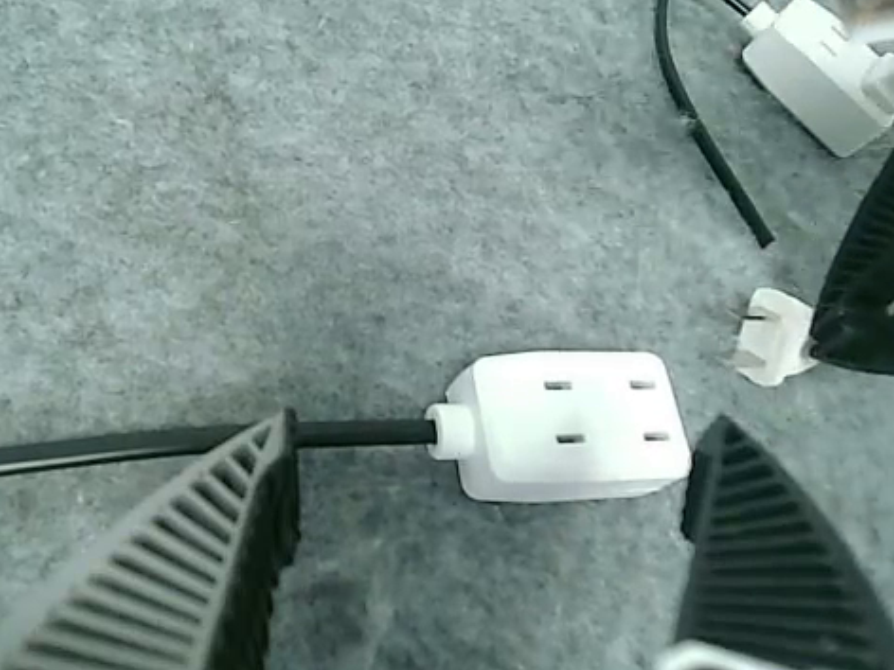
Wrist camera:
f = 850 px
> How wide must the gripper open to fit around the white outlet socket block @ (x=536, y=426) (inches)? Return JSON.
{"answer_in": 1.2}
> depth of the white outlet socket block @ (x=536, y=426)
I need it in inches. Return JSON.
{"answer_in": 7.0}
